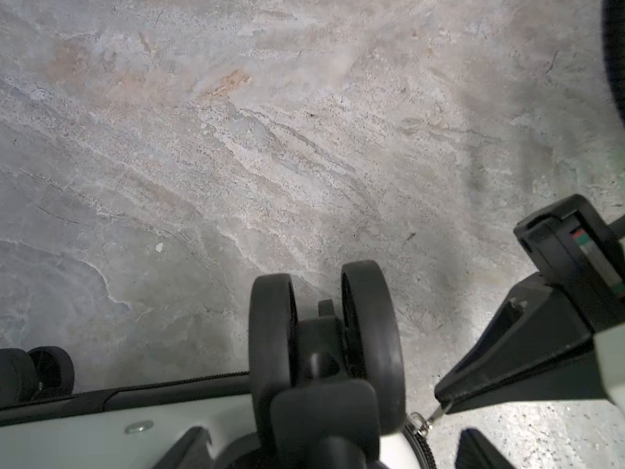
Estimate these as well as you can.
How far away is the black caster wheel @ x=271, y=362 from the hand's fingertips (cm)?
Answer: 3.1
